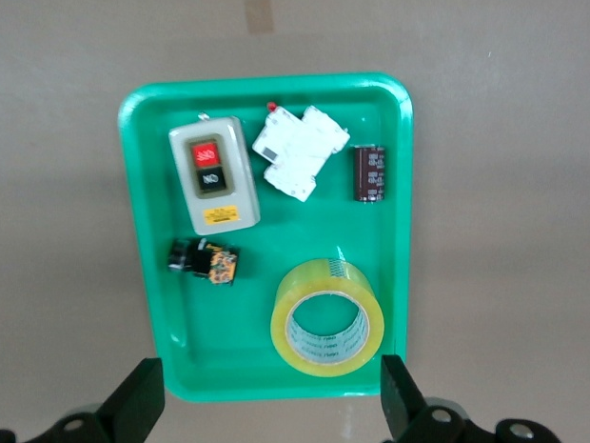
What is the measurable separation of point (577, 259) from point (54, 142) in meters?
0.546

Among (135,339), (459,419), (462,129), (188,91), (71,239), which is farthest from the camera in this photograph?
(135,339)

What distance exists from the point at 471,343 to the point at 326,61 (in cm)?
34.0

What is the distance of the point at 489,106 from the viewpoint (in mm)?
346

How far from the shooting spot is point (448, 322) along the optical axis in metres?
0.406

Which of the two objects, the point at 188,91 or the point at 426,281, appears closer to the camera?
the point at 188,91

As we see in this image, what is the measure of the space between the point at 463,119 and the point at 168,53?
282 mm

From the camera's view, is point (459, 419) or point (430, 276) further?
point (430, 276)

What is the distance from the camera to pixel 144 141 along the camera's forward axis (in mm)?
339

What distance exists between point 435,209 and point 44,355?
18.26 inches

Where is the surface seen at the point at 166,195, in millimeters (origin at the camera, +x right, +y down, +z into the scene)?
(-128, -25, 366)

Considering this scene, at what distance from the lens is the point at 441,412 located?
0.104 meters

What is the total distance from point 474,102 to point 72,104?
0.380 meters

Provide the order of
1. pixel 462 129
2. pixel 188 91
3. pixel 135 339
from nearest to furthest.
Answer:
pixel 188 91, pixel 462 129, pixel 135 339

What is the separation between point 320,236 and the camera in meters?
0.382

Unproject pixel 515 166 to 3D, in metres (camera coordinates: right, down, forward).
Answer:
(0.218, -0.054, 0.361)

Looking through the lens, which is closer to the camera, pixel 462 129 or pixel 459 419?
pixel 459 419

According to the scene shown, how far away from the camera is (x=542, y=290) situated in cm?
39.4

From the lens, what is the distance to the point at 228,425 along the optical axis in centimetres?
44.3

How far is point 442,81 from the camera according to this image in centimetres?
34.1

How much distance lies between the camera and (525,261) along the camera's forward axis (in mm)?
386

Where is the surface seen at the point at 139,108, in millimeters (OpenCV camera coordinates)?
(-137, -100, 324)

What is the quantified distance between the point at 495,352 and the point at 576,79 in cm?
29.2
